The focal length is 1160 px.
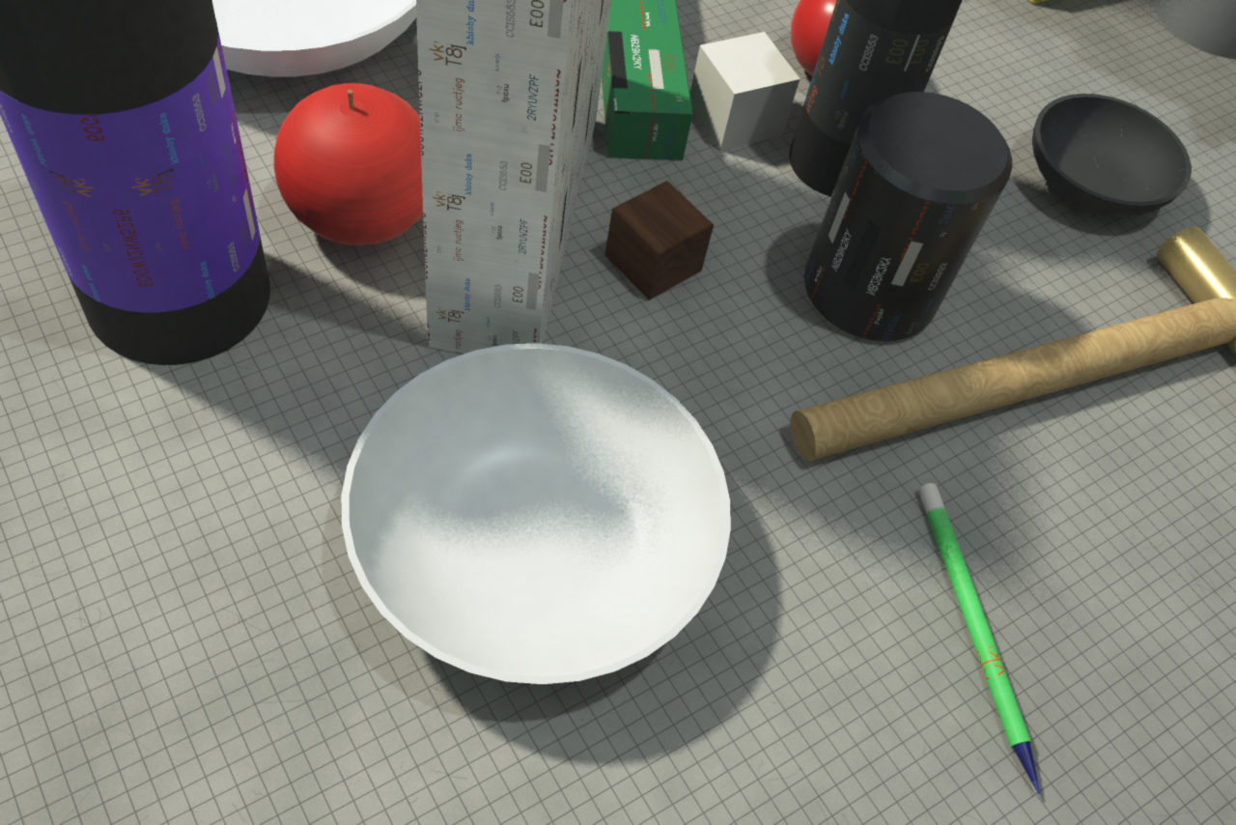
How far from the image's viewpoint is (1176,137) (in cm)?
68.7

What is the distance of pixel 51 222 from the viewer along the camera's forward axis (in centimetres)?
48.6

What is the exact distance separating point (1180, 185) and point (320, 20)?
1.686ft

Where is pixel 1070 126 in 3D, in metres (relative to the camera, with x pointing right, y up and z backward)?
(0.277, 0.175, -0.708)

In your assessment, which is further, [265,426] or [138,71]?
[265,426]

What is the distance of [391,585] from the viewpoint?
47.5cm

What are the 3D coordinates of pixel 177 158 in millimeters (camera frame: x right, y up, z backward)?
(-174, 100, -456)

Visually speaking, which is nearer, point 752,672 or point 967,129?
point 752,672

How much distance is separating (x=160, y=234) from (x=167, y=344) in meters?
0.074

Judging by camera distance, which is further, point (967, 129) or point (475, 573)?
point (967, 129)

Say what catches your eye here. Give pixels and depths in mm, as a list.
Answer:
- bowl (536,513): 524 mm

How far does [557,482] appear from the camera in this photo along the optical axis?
0.534 m

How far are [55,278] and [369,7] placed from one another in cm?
25.8

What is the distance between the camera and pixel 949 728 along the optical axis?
493 mm

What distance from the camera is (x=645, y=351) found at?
0.588 m

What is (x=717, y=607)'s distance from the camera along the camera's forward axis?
1.682 ft

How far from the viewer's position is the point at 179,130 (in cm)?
44.8

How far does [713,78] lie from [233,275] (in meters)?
0.294
